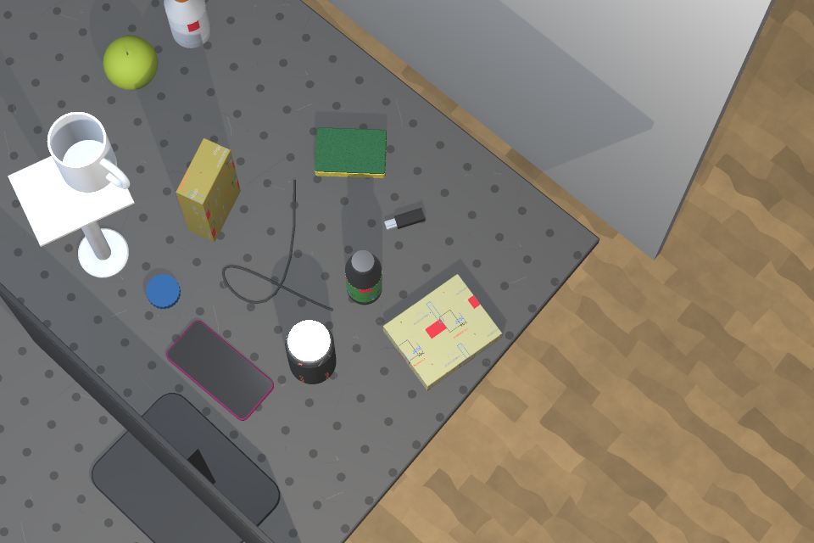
How far off is point 152,409 from whoever took this picture? Roughly is fine. Don't use digits.
Answer:
two hundred ninety-six centimetres
Identify whichever of the bottle at 364,277 and point 768,462 lies farther from the camera.
Answer:
point 768,462
How far would I have to move to get from the phone at 220,370 to point 149,52 in a straight line? Roughly is fine. Don't use digits.
Answer:
forty-six centimetres
I want to know how far the box at 443,332 is from the camera. Roughly is fine. Don't use digits.
Answer:
two hundred ninety-seven centimetres
I want to know how far the phone at 220,370 is from the camera. Roughly is fine. Don't use digits.
Answer:
two hundred ninety-eight centimetres
How far away from the viewer does point 426,368 sit? Roughly is fine. Don't use digits.
Answer:
two hundred ninety-six centimetres
